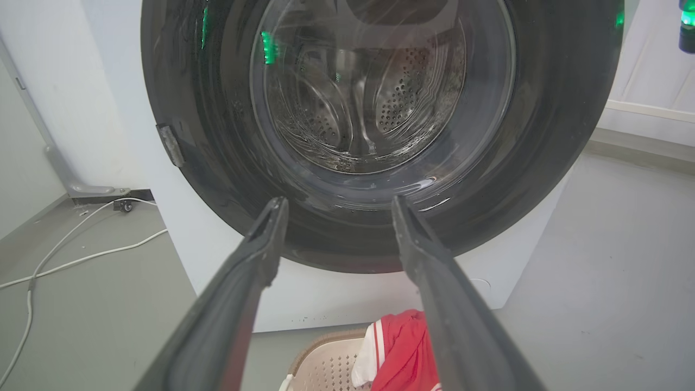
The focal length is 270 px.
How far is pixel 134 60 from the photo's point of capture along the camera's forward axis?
0.268m

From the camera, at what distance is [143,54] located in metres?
0.245

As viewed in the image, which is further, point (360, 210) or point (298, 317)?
point (298, 317)

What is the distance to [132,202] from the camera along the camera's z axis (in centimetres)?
101.0

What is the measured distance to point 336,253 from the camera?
38.5 centimetres

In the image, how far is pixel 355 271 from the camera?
15.88 inches

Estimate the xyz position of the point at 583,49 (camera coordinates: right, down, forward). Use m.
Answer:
(0.250, -0.144, 0.265)

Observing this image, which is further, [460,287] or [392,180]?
[392,180]

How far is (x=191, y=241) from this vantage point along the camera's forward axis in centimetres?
39.5

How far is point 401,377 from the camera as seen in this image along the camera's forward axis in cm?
37.0

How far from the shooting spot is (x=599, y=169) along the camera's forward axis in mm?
1152

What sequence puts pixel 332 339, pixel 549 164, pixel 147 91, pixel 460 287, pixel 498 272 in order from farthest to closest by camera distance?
pixel 498 272 > pixel 332 339 > pixel 549 164 > pixel 147 91 > pixel 460 287

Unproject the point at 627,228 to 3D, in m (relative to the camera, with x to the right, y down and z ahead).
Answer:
(0.919, 0.137, 0.817)

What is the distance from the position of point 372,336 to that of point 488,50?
1.382 feet

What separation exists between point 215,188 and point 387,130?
254 mm

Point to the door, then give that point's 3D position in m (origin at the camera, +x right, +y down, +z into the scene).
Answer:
[543, 136], at (0.241, -0.062, 0.316)

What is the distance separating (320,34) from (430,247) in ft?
1.033

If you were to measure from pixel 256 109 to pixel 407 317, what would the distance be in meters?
0.369
